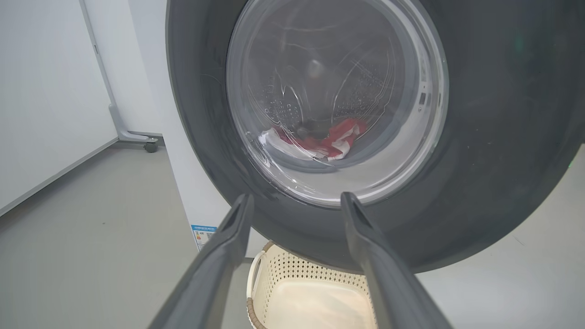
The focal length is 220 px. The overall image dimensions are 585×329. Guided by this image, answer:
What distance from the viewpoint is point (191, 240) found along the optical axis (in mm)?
538

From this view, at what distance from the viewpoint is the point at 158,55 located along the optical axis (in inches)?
11.58

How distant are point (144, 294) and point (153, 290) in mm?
16

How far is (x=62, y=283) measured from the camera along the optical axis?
1.295ft

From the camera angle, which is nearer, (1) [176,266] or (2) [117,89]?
(1) [176,266]

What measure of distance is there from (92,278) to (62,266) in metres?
0.074

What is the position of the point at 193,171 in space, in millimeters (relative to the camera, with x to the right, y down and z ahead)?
(-196, -3, 421)

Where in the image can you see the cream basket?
(283, 283)

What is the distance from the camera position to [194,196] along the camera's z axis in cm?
46.1

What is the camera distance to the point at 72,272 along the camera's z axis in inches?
16.39

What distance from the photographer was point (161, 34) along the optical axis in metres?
0.280

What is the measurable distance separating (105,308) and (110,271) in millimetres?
77

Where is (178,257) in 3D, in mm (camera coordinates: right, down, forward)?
(-268, 192, 497)

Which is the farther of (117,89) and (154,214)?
(117,89)

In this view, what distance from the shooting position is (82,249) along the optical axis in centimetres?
45.8

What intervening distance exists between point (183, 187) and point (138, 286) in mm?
219

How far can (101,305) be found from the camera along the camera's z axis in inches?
15.21
